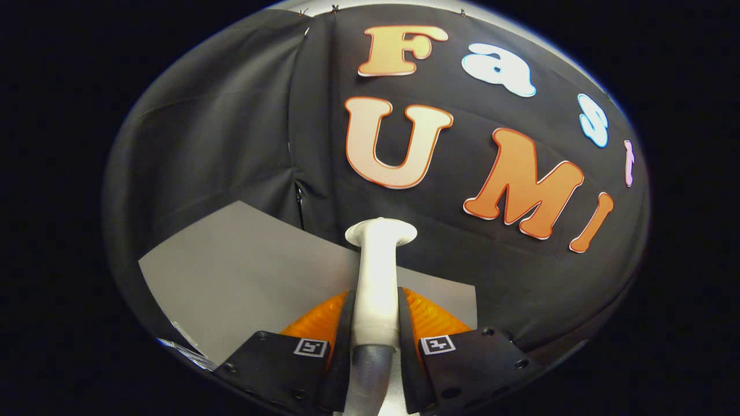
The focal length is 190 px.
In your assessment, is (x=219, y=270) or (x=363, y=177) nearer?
(x=219, y=270)

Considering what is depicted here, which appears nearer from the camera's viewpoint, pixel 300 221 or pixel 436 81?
pixel 436 81

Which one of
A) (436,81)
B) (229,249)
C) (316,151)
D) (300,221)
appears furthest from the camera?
(300,221)

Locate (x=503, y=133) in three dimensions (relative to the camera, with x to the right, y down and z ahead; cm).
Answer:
(34.6, -25.5, 37.8)

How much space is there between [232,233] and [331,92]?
2.029 ft

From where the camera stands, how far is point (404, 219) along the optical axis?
2.138ft

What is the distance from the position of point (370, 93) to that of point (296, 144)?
0.37 meters

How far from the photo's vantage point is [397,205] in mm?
642

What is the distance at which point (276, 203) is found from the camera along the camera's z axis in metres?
0.72

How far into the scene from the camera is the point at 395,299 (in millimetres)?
124

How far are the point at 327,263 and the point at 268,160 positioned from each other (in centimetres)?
57.3

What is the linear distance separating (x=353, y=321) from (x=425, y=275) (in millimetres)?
220

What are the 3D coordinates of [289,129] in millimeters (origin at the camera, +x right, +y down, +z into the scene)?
(-347, -405, 642)

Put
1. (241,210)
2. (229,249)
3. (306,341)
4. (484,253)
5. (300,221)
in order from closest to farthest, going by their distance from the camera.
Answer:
(306,341) → (229,249) → (241,210) → (484,253) → (300,221)

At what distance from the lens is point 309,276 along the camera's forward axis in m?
0.25

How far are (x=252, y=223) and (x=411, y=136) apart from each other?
0.49 metres

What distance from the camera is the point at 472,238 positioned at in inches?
21.96

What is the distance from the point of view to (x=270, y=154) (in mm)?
611

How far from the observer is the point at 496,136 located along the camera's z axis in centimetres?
39.2

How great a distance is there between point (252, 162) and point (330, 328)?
692 millimetres

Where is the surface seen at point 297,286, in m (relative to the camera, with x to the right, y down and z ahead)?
(-0.107, 0.113, 0.229)

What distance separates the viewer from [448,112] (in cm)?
43.5

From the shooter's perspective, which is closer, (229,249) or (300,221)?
(229,249)
